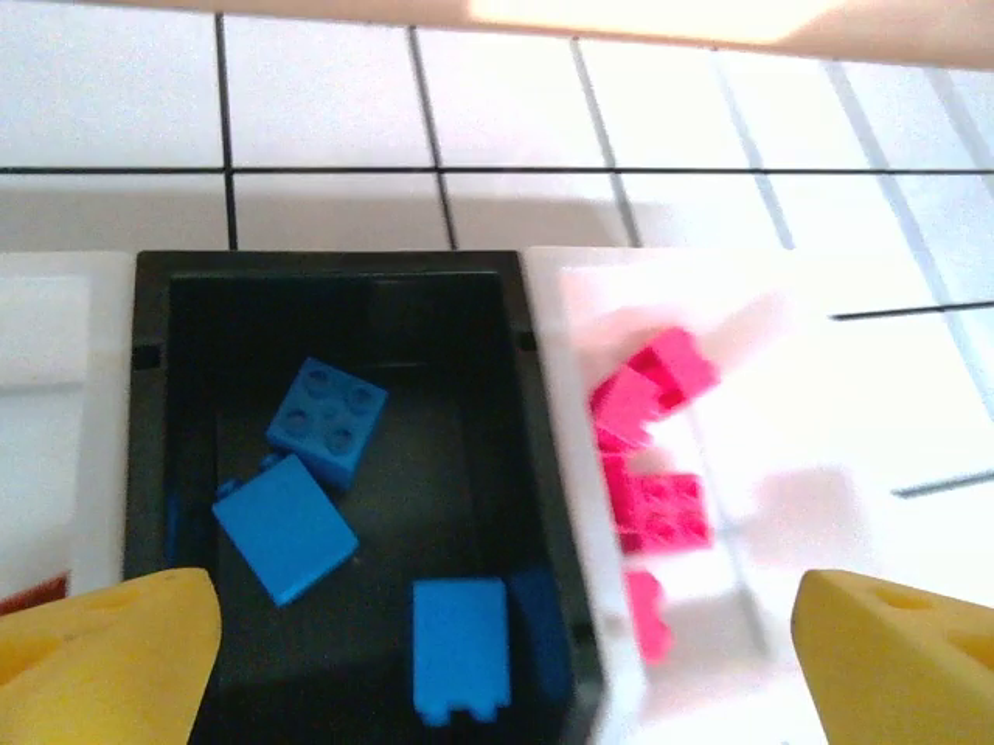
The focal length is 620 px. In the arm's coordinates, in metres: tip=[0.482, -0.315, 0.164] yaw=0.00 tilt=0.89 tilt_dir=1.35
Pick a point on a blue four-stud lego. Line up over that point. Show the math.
Blue four-stud lego: at (460, 613)
Spot straight below the gripper: (389, 621)
Error right in the picture: about 0.021 m
Error up in the picture: about 0.002 m
Picture right, in the arm's axes = (cos(yaw), sin(yaw)) = (cos(0.00), sin(0.00)) = (1.000, 0.000)
Picture up, in the arm's axes = (-sin(yaw), cos(yaw)) = (0.000, 1.000)
Move = error right * picture right + error up * picture up = 0.021 * (1.000, 0.000) + 0.002 * (0.000, 1.000) = (0.021, 0.002) m
Target = tip + move = (0.482, -0.315) + (0.021, 0.002) = (0.503, -0.313) m
Distance to move = sqrt(0.021^2 + 0.002^2) = 0.021 m
Lined up before moving (within 0.02 m)? 0.021 >= 0.02, so no
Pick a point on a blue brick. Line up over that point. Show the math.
Blue brick: at (281, 520)
Spot straight below the gripper: (389, 621)
Error right in the picture: about -0.041 m
Error up in the picture: about 0.029 m
Picture right, in the arm's axes = (cos(yaw), sin(yaw)) = (cos(0.00), sin(0.00)) = (1.000, 0.000)
Picture up, in the arm's axes = (-sin(yaw), cos(yaw)) = (0.000, 1.000)
Move = error right * picture right + error up * picture up = -0.041 * (1.000, 0.000) + 0.029 * (0.000, 1.000) = (-0.041, 0.029) m
Target = tip + move = (0.482, -0.315) + (-0.041, 0.029) = (0.441, -0.286) m
Distance to move = sqrt((-0.041)^2 + 0.029^2) = 0.050 m
Lined up before moving (within 0.02 m)? 0.050 >= 0.02, so no
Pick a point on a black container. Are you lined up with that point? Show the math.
Black container: at (457, 492)
Spot straight below the gripper: (389, 621)
Error right in the picture: about 0.024 m
Error up in the picture: about 0.049 m
Picture right, in the arm's axes = (cos(yaw), sin(yaw)) = (cos(0.00), sin(0.00)) = (1.000, 0.000)
Picture up, in the arm's axes = (-sin(yaw), cos(yaw)) = (0.000, 1.000)
Move = error right * picture right + error up * picture up = 0.024 * (1.000, 0.000) + 0.049 * (0.000, 1.000) = (0.024, 0.049) m
Target = tip + move = (0.482, -0.315) + (0.024, 0.049) = (0.506, -0.266) m
Distance to move = sqrt(0.024^2 + 0.049^2) = 0.055 m
Lined up (within 0.02 m)? 0.055 >= 0.02, so no
